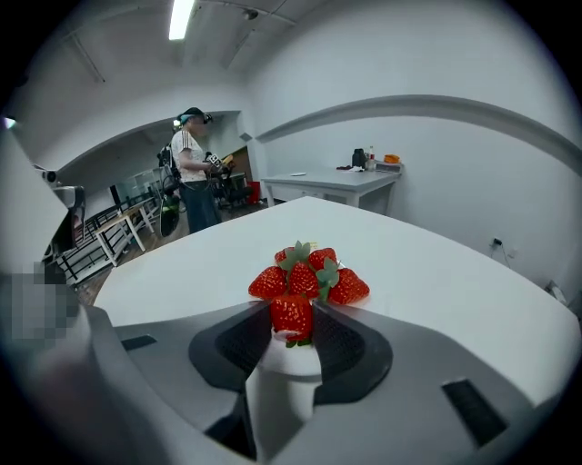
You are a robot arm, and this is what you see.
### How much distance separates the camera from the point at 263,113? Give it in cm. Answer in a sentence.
Along the camera's viewing axis, the point at 263,113 is 210.1 cm out.

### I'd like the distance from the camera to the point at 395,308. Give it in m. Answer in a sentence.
Measured from the camera, the point at 395,308 is 0.110 m away.

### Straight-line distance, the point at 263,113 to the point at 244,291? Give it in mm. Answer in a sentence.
Measured in 3D, the distance from the point at 263,113 to the point at 244,291 is 3094 mm.

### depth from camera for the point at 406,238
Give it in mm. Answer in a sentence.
Relative to the camera, the point at 406,238 sits at a depth of 206 mm.

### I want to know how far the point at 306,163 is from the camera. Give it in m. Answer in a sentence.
The point at 306,163 is at a depth of 2.085 m.

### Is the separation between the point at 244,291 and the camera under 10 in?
Yep

